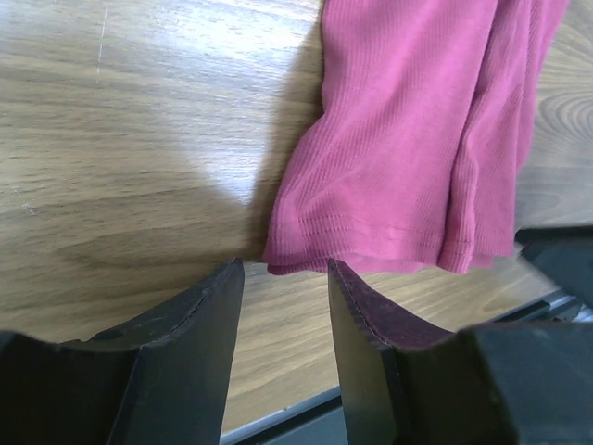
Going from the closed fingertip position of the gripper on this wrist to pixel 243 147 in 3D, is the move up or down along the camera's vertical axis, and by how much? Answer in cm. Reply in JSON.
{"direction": "up", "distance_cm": 4.6}

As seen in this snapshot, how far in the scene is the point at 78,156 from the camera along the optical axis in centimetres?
10.8

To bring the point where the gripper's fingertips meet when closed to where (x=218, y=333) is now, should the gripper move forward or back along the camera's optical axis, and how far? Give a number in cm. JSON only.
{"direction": "back", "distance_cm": 5.3}

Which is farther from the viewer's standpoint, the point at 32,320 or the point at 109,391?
the point at 32,320

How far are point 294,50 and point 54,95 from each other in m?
0.081

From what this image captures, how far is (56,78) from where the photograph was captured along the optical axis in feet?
0.323

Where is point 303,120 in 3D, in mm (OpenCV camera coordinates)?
(2, -44, 148)

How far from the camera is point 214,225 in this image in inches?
5.58

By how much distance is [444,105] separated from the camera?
175 millimetres

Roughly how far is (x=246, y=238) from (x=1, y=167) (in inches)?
3.26

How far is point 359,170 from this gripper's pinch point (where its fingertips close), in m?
0.053

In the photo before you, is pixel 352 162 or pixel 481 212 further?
pixel 481 212

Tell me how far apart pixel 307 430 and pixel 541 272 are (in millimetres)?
173

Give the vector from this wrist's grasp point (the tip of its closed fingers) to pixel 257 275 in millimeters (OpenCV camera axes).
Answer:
(-13, 5, 13)

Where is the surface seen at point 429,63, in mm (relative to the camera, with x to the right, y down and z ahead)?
(58, -73, 160)

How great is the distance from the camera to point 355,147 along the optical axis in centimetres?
15.1

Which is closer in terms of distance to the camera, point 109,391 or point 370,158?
point 109,391

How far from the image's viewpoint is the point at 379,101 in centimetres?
15.2

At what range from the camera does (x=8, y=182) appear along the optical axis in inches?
3.96

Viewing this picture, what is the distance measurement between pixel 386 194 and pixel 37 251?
0.141 metres

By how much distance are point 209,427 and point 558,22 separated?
0.902ft

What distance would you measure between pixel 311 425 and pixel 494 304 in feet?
0.682

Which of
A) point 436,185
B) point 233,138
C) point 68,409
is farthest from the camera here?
point 436,185

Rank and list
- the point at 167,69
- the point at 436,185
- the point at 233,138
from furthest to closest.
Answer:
the point at 436,185
the point at 233,138
the point at 167,69

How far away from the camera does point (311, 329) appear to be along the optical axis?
19.6 cm

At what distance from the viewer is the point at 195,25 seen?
0.114 m

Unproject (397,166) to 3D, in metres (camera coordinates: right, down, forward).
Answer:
(0.047, -0.029, 0.173)
